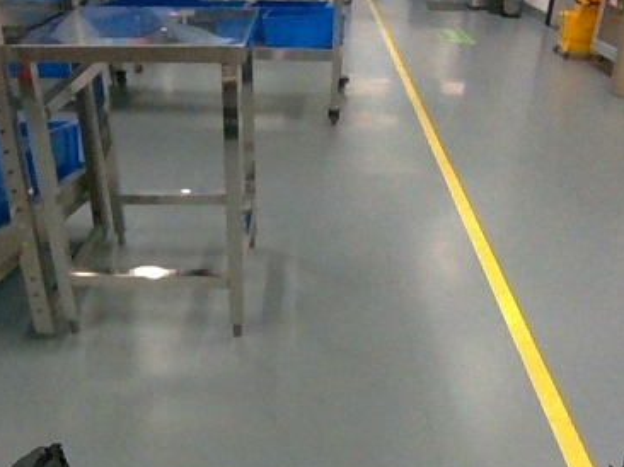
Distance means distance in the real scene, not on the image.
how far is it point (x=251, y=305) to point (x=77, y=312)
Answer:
Close to 0.5 m.
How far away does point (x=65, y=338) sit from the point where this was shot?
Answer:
It's about 1.9 m away.
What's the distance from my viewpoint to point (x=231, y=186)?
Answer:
The camera is 1.7 m from point (x=231, y=186).
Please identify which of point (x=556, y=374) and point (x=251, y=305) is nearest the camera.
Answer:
The closer one is point (x=556, y=374).
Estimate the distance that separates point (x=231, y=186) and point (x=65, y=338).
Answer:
Looks like 0.7 m.
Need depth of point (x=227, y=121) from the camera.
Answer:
I'd say 1.7 m.
